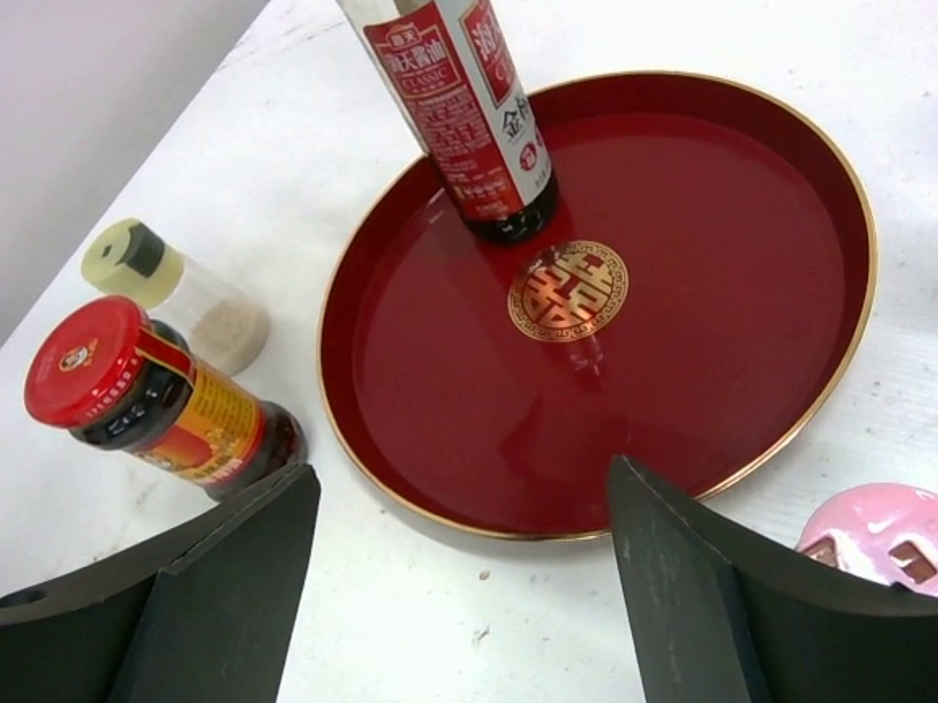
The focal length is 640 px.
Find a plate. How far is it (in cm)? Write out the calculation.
Location: (723, 289)
Edges: (351, 453), (848, 164)
Span in pixels = √((848 − 351)² + (453 − 164)²) = 575 px
Physical span ≈ 29.0 cm
Depth = focal length × physical span / span in pixels = 640 × 29.0 / 575 = 32.3 cm
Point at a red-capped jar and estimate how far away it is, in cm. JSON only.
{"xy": [140, 394], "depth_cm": 27.8}
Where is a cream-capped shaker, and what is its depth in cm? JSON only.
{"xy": [180, 289], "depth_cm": 38.7}
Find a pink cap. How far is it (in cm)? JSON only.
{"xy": [909, 540], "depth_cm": 15.8}
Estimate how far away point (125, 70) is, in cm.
67.4
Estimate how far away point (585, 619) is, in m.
0.281
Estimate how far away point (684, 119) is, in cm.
38.9
